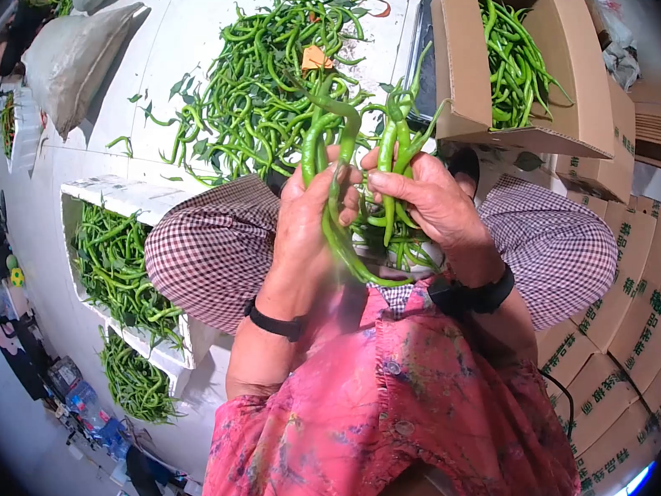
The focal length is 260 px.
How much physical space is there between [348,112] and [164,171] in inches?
28.17

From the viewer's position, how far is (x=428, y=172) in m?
0.237

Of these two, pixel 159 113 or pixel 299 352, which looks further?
pixel 159 113

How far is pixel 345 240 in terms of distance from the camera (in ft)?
0.898

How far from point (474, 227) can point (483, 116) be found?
15.4cm

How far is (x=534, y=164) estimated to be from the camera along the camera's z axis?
547 millimetres

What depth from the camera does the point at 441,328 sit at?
0.255 m

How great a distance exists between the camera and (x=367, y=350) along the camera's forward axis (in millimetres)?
253

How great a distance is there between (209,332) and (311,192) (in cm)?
61.2

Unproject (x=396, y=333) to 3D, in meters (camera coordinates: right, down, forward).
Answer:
(0.070, 0.090, 0.256)

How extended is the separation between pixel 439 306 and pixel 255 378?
0.834 feet

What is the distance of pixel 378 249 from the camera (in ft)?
2.131

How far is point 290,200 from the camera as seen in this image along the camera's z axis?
0.250 m

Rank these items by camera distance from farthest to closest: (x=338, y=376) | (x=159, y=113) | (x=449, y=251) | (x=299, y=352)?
(x=159, y=113), (x=299, y=352), (x=449, y=251), (x=338, y=376)

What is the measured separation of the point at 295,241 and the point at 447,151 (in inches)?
20.54

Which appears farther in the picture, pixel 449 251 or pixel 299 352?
pixel 299 352

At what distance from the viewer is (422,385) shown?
0.206 metres

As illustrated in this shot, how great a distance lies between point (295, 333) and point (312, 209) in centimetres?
14.7

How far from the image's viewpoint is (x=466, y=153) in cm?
55.8

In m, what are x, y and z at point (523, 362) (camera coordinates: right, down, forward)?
(0.234, 0.144, 0.228)

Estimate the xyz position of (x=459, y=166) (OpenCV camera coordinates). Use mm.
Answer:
(324, -202, 569)

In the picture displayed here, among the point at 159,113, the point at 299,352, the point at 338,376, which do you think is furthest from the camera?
the point at 159,113

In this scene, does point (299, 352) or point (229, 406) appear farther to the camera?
point (299, 352)
